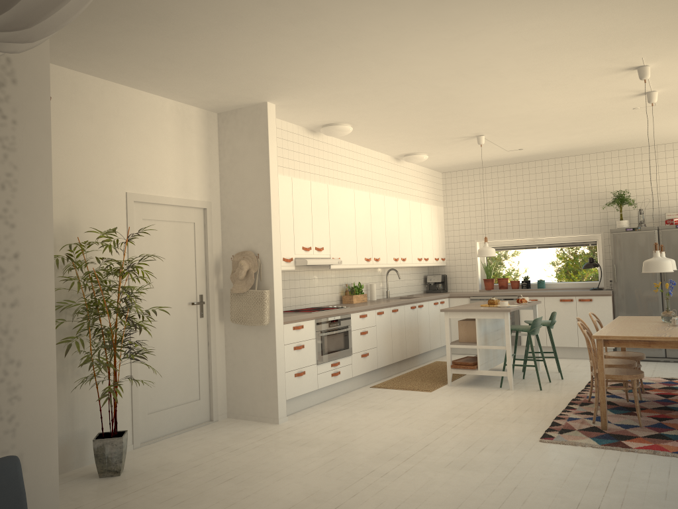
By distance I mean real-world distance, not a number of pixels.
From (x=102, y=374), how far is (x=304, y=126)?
3367mm

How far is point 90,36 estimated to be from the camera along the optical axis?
3769 mm

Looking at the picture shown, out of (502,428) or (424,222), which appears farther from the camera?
(424,222)

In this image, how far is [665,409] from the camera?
5167 mm

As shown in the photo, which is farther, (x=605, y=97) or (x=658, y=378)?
(x=658, y=378)

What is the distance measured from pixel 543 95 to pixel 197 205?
3359 millimetres

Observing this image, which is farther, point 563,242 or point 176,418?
point 563,242

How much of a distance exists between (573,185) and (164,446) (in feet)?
22.1

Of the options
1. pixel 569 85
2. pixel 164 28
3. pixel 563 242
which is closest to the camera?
pixel 164 28

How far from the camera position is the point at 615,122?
22.0ft

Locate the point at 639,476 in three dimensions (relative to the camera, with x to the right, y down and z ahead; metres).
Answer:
(1.85, 1.39, 3.61)

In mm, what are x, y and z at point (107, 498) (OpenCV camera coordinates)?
(-1421, 1521, 3606)

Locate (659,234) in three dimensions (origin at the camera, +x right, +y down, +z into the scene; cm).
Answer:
(427, -20, 784)

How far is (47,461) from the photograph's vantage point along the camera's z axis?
2.20 metres

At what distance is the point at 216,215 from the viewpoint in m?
5.56

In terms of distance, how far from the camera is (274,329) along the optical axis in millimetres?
5261

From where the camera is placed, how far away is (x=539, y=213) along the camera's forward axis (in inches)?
350

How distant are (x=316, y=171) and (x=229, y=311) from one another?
74.4 inches

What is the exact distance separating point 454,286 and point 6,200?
8095 millimetres

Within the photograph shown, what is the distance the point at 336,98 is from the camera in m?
5.32

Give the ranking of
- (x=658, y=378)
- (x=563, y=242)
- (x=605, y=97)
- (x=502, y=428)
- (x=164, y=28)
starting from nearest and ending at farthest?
(x=164, y=28), (x=502, y=428), (x=605, y=97), (x=658, y=378), (x=563, y=242)

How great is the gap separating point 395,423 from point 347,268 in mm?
2836

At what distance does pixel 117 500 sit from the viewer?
357cm
